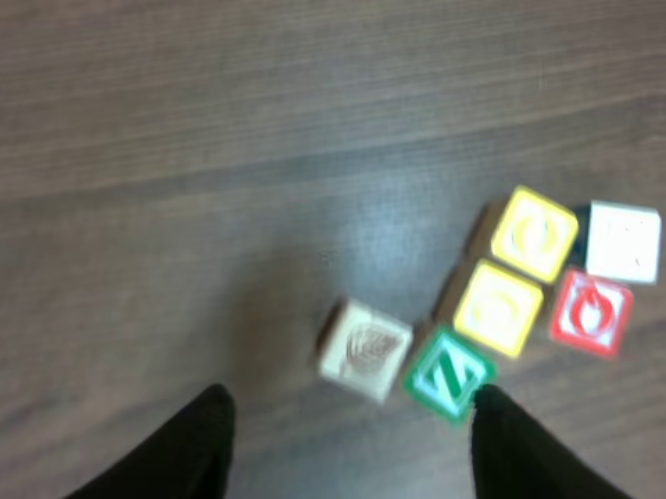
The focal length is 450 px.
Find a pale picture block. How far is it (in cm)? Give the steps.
Position in the image: (368, 340)
Edge pixels: (347, 387), (381, 314)
Apparent span = √((381 − 347)² + (387 − 314)²) = 81 px
Actual span ≈ 3.2 cm
Depth = focal length × actual span ÷ apparent span = 450 × 3.2 ÷ 81 = 17.8 cm
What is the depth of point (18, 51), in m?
0.208
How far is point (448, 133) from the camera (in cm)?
21.6
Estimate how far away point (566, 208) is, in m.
0.217
